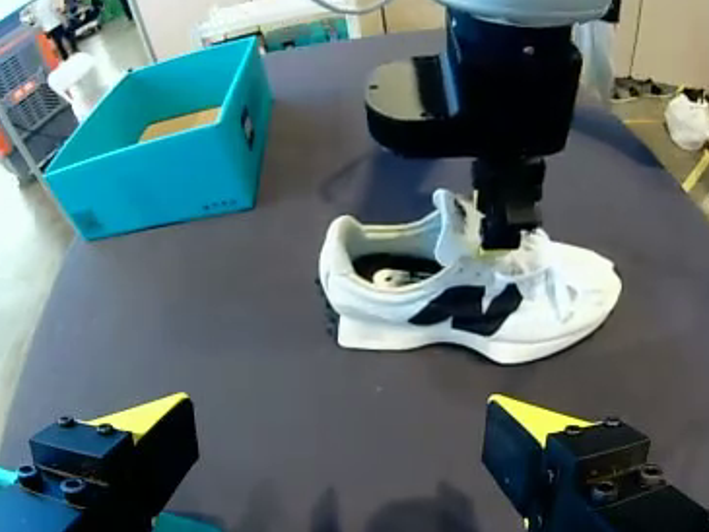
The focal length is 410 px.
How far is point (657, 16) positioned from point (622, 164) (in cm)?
234.0

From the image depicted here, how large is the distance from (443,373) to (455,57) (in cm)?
27.5

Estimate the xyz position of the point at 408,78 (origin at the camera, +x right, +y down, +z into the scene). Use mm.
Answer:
(32, -108, 219)

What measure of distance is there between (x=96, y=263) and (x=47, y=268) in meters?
1.819

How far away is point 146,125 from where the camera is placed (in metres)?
0.787

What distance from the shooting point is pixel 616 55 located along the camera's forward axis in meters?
1.950

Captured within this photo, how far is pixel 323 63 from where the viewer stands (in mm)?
883

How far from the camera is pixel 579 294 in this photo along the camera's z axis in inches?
12.81

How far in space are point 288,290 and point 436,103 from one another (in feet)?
0.980

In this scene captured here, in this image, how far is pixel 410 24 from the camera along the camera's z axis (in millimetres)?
2045

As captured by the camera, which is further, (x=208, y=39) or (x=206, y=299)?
(x=208, y=39)

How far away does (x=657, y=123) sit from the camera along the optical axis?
1889mm

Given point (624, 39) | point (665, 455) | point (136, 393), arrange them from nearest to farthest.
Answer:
point (665, 455), point (136, 393), point (624, 39)

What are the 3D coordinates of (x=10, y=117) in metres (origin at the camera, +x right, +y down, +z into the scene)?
(-2.477, -1.040, 2.039)

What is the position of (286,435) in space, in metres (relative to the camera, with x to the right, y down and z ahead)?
(-0.060, 0.153, 0.343)

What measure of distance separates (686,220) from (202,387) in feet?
2.115

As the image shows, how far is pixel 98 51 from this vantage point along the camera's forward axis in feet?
14.167

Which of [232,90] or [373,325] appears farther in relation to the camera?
[232,90]

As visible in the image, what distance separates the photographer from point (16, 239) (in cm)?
204.2

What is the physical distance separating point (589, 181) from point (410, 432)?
16.62 inches

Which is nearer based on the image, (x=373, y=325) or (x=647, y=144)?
(x=373, y=325)

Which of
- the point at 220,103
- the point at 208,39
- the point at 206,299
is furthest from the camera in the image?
the point at 208,39

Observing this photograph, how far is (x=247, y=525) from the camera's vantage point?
289 mm
